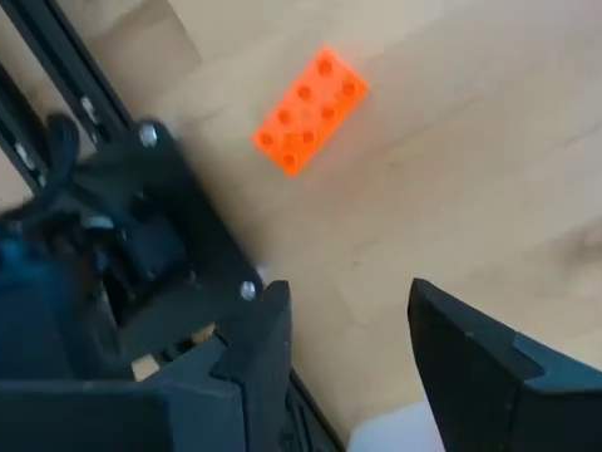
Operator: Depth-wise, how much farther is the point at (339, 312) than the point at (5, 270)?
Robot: 14.1 cm behind.
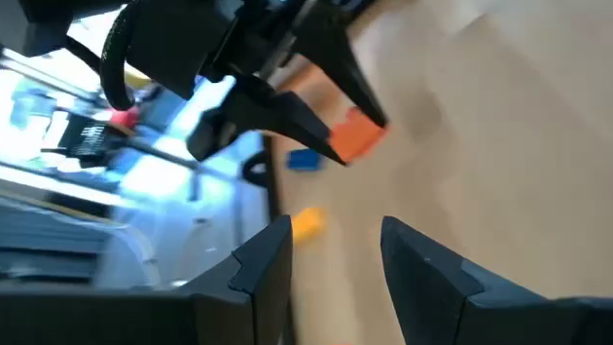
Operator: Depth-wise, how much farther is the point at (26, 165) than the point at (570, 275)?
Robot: 327.1 cm behind.
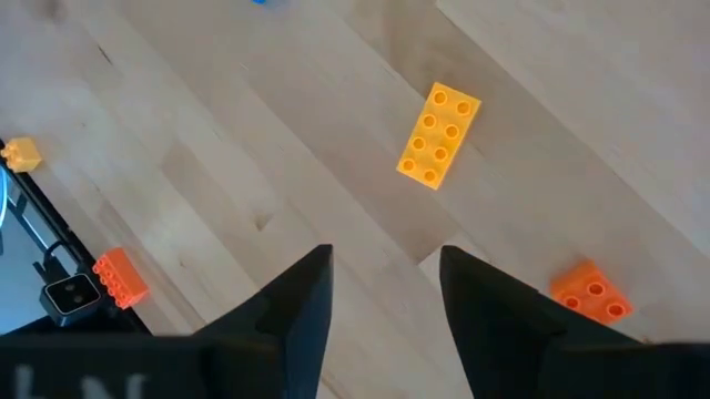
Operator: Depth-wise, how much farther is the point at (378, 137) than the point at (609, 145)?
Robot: 5.7 cm behind.
